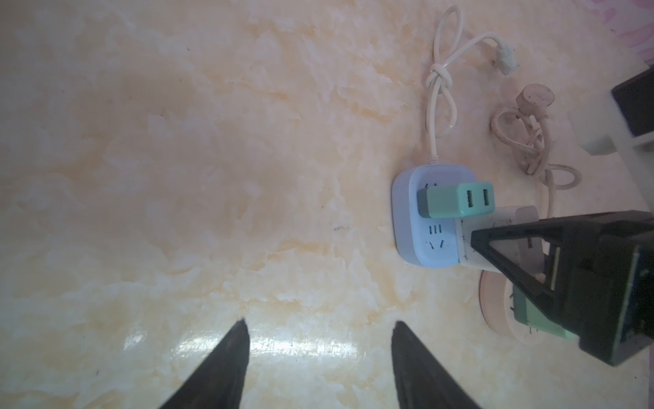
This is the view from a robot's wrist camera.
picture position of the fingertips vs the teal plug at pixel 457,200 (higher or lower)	lower
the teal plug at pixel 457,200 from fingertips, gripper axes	right by 11.3 centimetres; up by 0.6 centimetres; forward by 10.6 centimetres
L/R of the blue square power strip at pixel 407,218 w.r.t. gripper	right
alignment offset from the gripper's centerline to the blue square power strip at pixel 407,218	right by 8.7 centimetres; down by 2.5 centimetres
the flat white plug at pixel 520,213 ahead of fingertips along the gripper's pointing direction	10.7 centimetres
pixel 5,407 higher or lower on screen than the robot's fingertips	lower
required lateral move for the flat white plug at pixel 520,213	right
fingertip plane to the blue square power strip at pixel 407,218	13.1 centimetres
